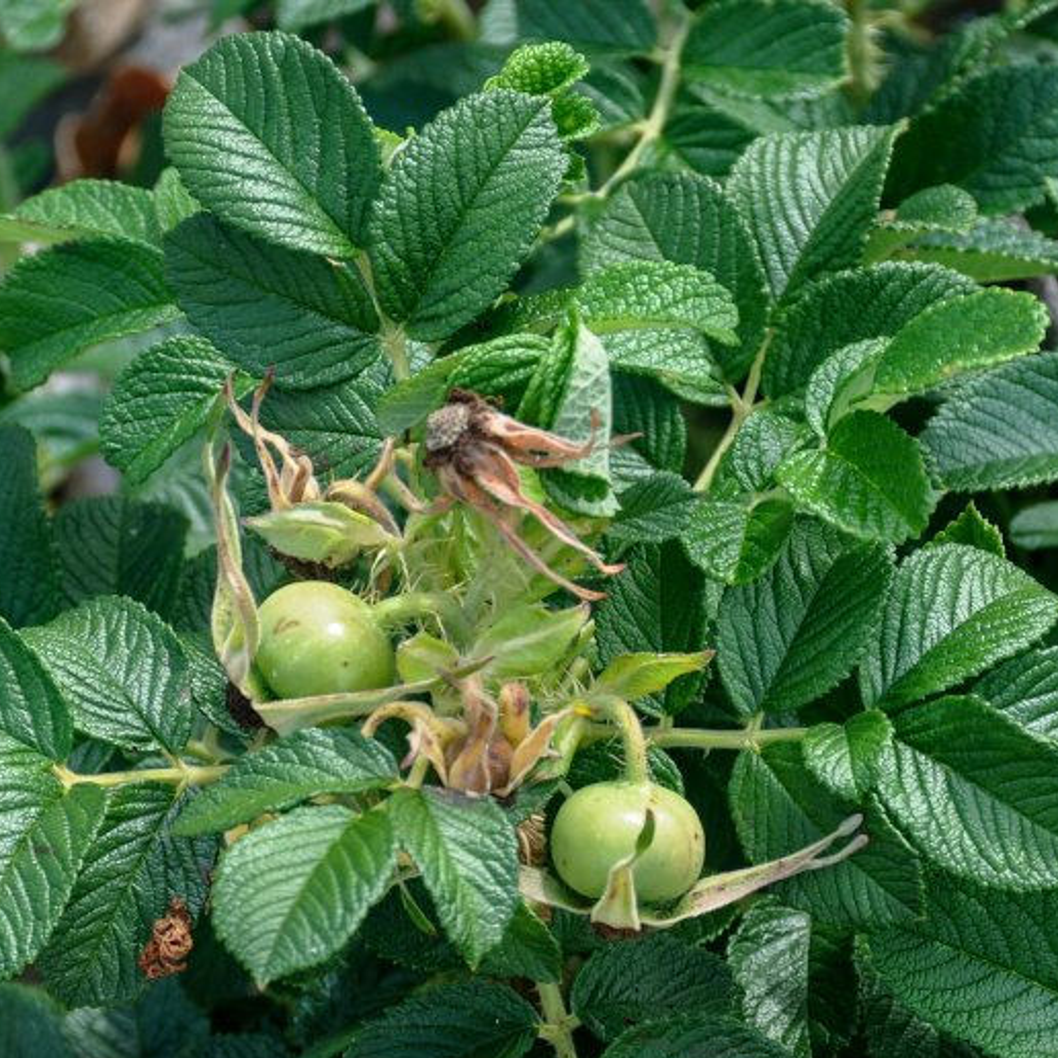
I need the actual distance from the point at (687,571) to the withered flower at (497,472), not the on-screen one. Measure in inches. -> 2.5 in.
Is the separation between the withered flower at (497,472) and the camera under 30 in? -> Yes.
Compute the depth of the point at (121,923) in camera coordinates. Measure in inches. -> 15.6 in.
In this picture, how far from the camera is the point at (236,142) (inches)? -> 16.3 in.
